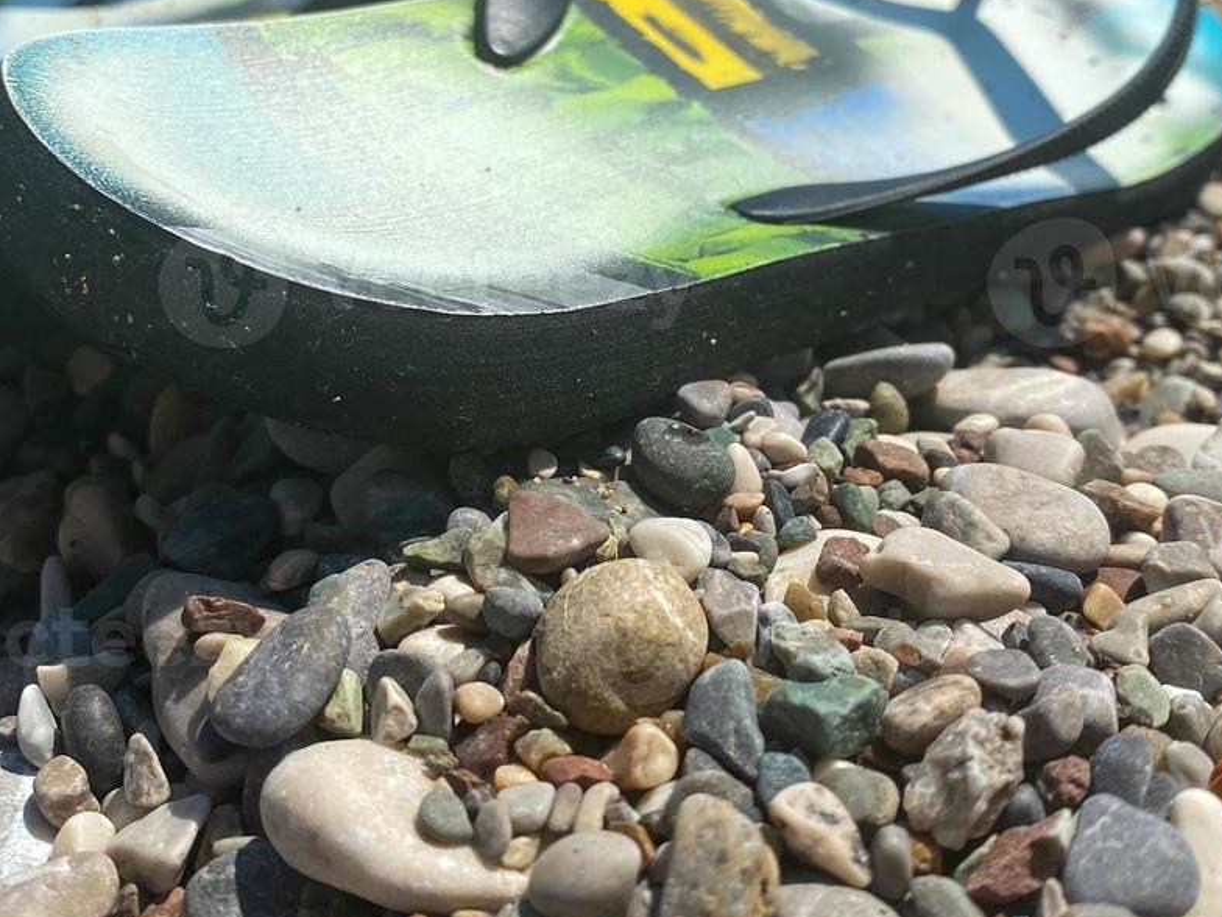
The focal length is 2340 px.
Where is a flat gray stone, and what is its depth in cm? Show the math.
Location: (1024, 398)
Opposite edges: (934, 392), (1118, 412)
Span in the image = sqrt((1118 - 934)^2 + (412 - 392)^2) = 185 px
Physical span ≈ 3.6 cm
Depth = focal length * physical span / span in the image = 2340 * 3.6 / 185 = 45.5 cm
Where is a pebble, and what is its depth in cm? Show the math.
Location: (373, 830)
Opposite edges: (271, 771), (502, 905)
Span in the image = sqrt((502 - 271)^2 + (905 - 771)^2) = 267 px
Physical span ≈ 3.9 cm
Depth = focal length * physical span / span in the image = 2340 * 3.9 / 267 = 34.2 cm
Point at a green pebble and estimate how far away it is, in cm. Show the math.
Location: (825, 713)
Opposite edges: (759, 719), (886, 705)
Span in the image = sqrt((886 - 759)^2 + (719 - 705)^2) = 128 px
Physical span ≈ 1.9 cm
Depth = focal length * physical span / span in the image = 2340 * 1.9 / 128 = 34.7 cm
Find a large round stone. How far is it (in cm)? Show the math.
Location: (621, 644)
Opposite edges: (555, 705), (688, 584)
Span in the image = sqrt((688 - 555)^2 + (705 - 584)^2) = 180 px
Physical span ≈ 2.8 cm
Depth = focal length * physical span / span in the image = 2340 * 2.8 / 180 = 36.4 cm
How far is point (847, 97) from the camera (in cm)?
53.0
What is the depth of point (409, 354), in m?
0.387
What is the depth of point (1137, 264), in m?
0.550
